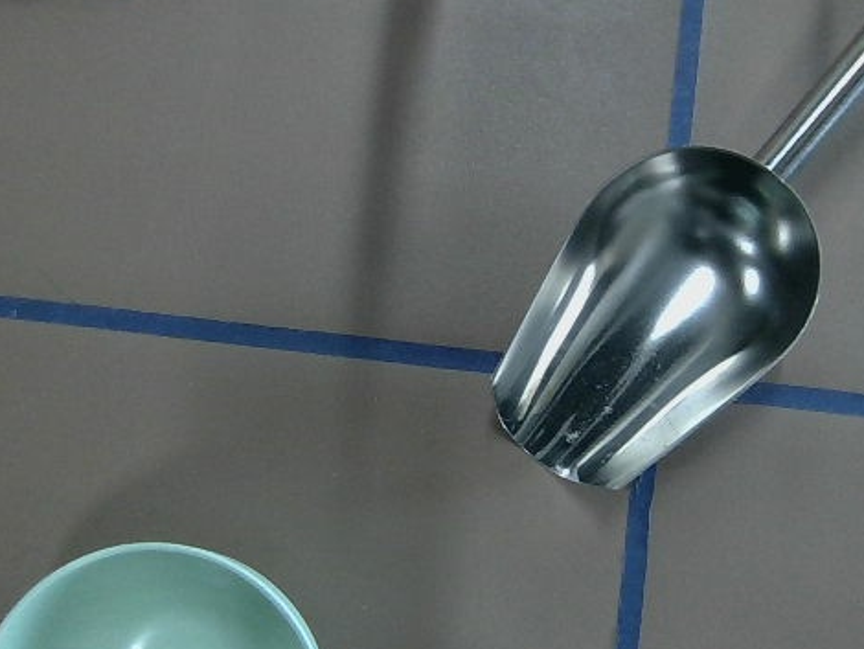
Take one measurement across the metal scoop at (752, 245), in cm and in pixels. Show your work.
Real size ≈ 8.4 cm
Edge pixels: (674, 149), (809, 316)
Size in pixels = √((809 − 674)² + (316 − 149)²) = 215 px
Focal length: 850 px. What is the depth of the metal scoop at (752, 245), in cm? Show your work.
Distance = focal length × real size / size in pixels = 850 × 8.4 / 215 = 33.2 cm
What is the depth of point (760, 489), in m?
0.36
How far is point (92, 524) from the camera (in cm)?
37.6
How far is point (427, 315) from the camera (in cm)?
37.7
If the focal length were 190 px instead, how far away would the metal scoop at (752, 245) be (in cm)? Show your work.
Distance = focal length × real size / size in pixels = 190 × 8.4 / 215 = 7.4 cm
